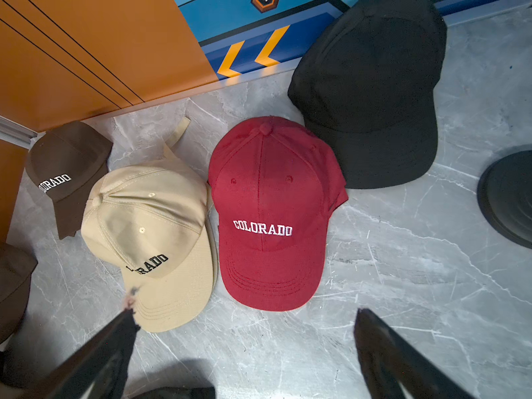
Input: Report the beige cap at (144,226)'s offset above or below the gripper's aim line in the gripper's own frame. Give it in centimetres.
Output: down: 9.6 centimetres
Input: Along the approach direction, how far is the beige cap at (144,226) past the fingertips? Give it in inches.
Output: 8.2 inches
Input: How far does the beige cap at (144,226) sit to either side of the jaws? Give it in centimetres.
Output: left: 14.9 centimetres
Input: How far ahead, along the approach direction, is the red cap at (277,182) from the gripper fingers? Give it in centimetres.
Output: 17.9 centimetres
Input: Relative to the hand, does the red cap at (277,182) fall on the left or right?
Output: right
